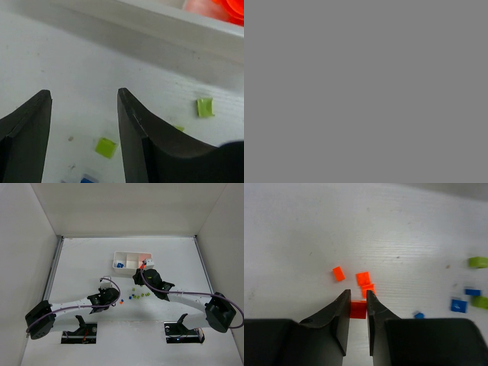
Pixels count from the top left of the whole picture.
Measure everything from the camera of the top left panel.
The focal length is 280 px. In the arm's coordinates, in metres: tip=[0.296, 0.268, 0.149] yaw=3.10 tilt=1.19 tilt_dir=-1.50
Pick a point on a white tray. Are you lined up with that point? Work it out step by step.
White tray: at (162, 19)
Going straight down, the gripper lands at: (126, 115)
Error right in the picture ~ 0.045 m
Error up in the picture ~ 0.059 m
Picture right, in the arm's axes = (cos(yaw), sin(yaw)) = (cos(3.10), sin(3.10)) = (-0.999, 0.042)
Picture up, in the arm's axes = (-sin(yaw), cos(yaw)) = (-0.042, -0.999)
Move = error right * picture right + error up * picture up = 0.045 * (-0.999, 0.042) + 0.059 * (-0.042, -0.999) = (-0.047, -0.057) m
Goal = tip + move = (0.296, 0.268) + (-0.047, -0.057) = (0.249, 0.211) m
Length of the move = sqrt((-0.047)**2 + (-0.057)**2) = 0.074 m
Lined up (within 0.02 m)? 0.074 >= 0.02, so no
